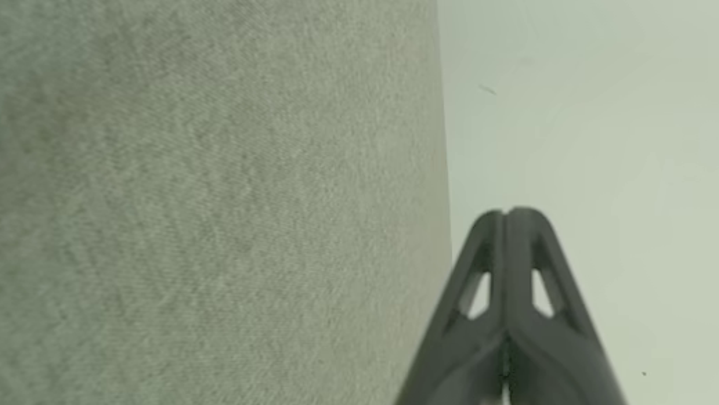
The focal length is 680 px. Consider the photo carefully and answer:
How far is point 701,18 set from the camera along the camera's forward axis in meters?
0.376

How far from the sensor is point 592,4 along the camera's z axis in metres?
0.405

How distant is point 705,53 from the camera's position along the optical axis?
37.9 cm

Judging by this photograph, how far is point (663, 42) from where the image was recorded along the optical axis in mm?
391
